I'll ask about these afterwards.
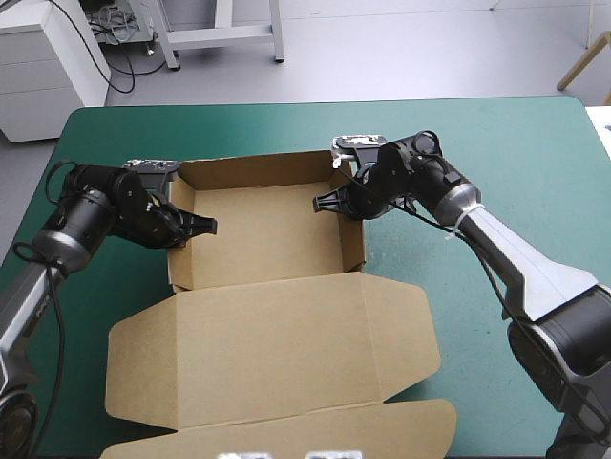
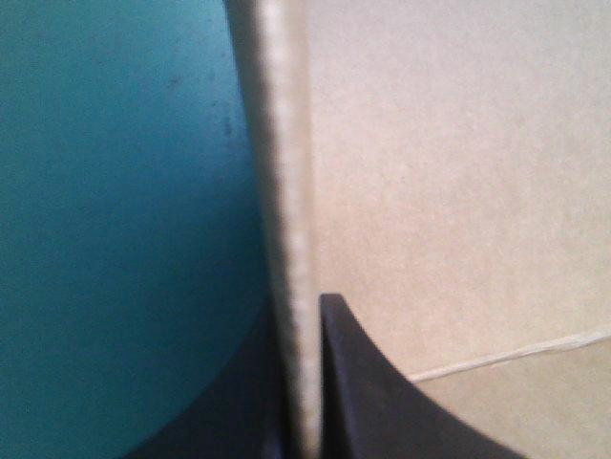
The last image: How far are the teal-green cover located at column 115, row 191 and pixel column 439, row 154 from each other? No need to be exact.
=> Approximately 0.16 metres.
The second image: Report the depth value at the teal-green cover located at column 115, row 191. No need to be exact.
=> I'd estimate 0.22 metres.
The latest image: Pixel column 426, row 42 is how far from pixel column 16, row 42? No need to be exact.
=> Straight line: 0.19 metres.
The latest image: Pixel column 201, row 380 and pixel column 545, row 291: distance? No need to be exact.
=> About 0.18 metres.
